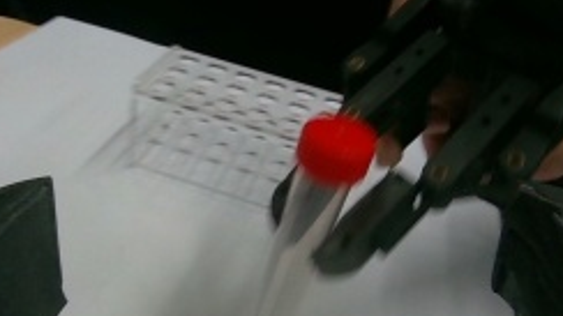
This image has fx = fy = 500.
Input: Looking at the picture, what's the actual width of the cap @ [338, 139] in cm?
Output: roughly 2.0 centimetres
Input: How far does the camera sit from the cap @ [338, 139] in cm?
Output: It's roughly 13.4 centimetres from the lens.
